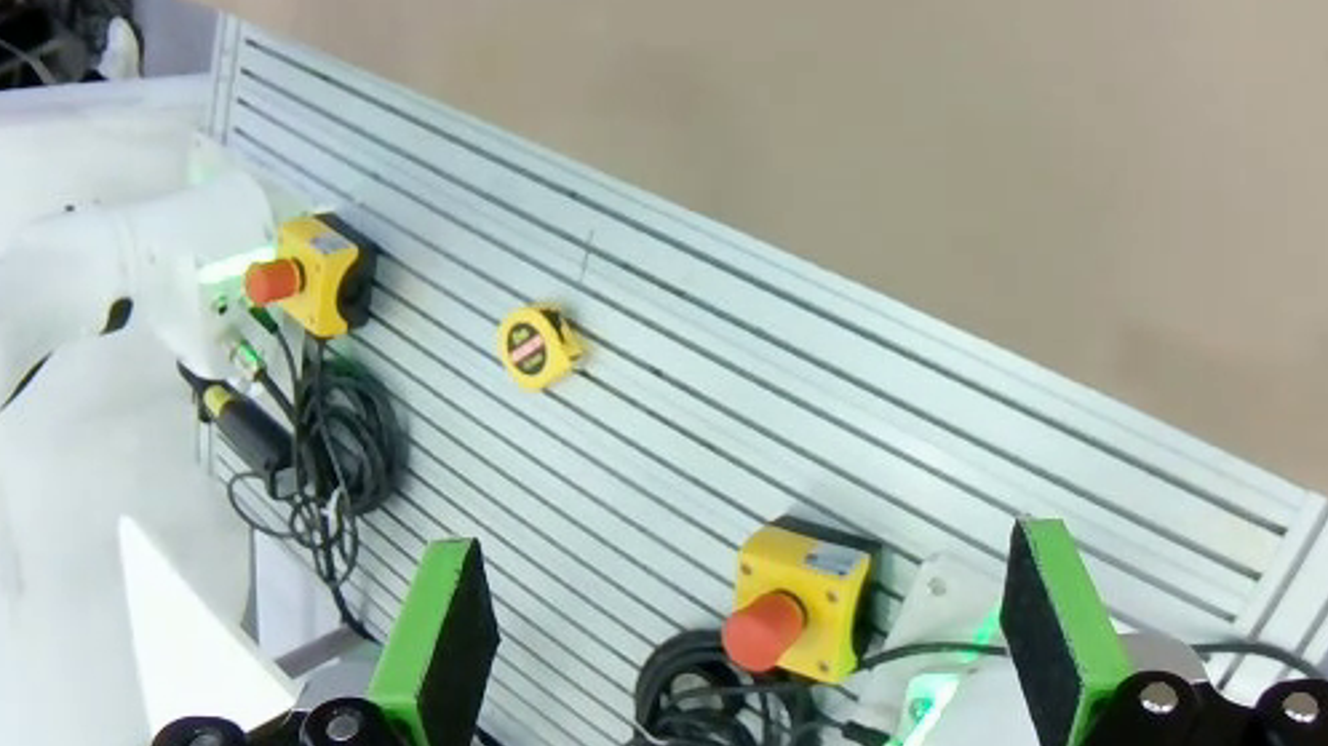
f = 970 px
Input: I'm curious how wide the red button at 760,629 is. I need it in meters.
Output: approximately 0.049 metres
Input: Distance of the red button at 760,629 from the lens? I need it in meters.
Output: approximately 0.519 metres
